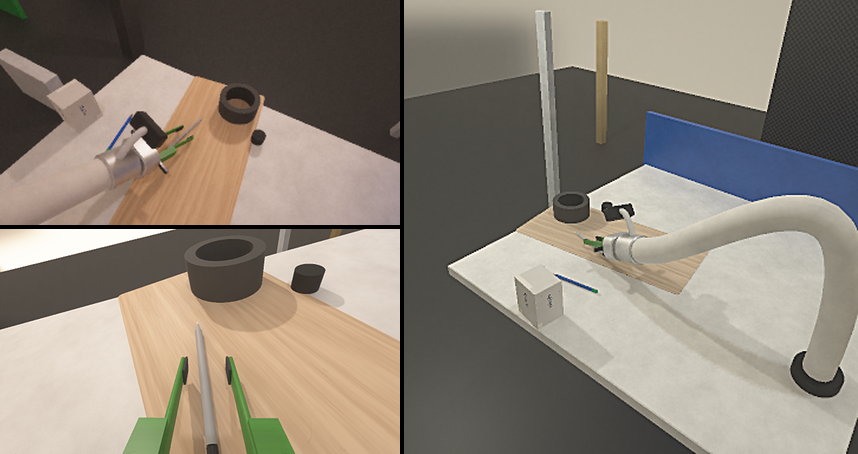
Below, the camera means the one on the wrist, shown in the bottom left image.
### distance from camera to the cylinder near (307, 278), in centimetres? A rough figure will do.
21

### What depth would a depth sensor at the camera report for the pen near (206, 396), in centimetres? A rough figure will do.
14

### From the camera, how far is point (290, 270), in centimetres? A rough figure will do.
27

